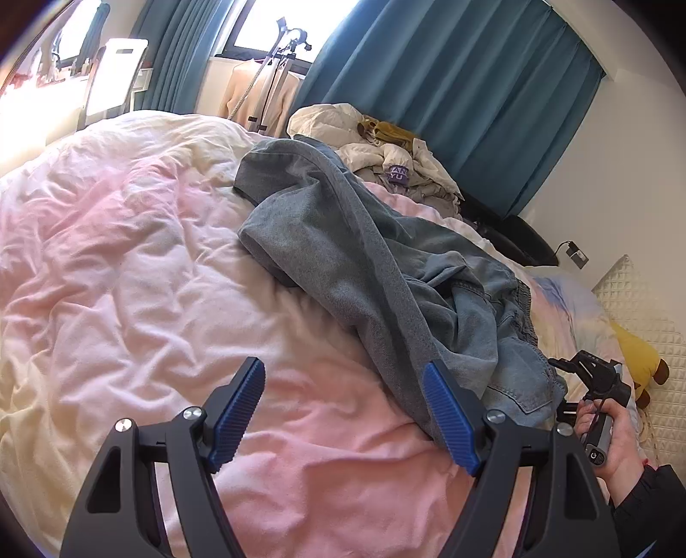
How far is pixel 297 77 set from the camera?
3.486 feet

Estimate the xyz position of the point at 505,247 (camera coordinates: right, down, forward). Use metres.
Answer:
(0.752, -0.216, 1.028)

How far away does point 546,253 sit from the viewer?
1246mm

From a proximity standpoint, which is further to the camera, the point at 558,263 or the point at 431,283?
the point at 558,263

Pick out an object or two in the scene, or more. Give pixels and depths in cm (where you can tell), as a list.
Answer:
- yellow plush toy (635, 361)
- metal stand (275, 77): 89.2 cm
- white chair (116, 73)

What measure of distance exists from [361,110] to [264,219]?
1360 millimetres

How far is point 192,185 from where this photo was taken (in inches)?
12.26

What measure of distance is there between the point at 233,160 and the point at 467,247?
0.51 meters

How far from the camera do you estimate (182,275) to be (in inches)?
8.52

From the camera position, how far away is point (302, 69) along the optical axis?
105.7 cm

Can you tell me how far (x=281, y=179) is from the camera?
0.34 meters

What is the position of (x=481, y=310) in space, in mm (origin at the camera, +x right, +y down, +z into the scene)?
(204, 25, 348)

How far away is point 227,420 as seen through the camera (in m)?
0.08

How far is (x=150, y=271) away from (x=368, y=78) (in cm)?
149.1

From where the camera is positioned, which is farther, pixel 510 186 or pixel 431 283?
pixel 510 186

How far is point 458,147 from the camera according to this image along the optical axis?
4.401 feet

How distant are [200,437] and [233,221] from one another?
292mm

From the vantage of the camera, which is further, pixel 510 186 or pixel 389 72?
pixel 510 186
